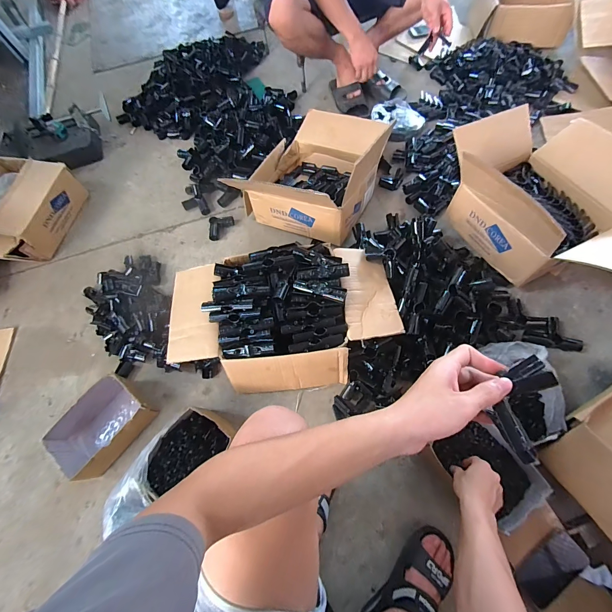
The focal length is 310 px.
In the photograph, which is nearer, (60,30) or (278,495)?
(278,495)

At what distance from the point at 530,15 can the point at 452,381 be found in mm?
1936

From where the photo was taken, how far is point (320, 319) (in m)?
0.731

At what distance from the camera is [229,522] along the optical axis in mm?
304

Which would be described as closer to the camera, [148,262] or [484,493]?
[484,493]

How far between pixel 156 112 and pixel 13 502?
4.664ft

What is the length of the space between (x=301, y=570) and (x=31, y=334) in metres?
1.058

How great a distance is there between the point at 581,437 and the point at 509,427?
0.493 m

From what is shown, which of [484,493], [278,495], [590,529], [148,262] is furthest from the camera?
[148,262]

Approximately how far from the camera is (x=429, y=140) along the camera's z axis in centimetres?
115.7

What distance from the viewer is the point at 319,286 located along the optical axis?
0.750 meters

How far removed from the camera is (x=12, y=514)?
2.458 ft

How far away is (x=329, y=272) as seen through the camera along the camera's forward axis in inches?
30.04

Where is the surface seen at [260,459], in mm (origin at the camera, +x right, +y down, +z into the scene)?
(-46, 156, 312)

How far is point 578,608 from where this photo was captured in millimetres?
614

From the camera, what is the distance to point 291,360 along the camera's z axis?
733 millimetres

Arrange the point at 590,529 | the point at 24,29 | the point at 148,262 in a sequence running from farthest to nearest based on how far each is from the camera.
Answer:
the point at 24,29 → the point at 148,262 → the point at 590,529

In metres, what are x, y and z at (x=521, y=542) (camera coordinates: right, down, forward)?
(0.462, 0.509, 0.661)

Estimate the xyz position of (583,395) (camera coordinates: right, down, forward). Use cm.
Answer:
(69.2, 22.4, 76.7)

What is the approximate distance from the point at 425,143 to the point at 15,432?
1.589 m

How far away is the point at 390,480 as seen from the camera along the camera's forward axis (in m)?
0.714

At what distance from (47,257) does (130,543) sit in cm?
115.7
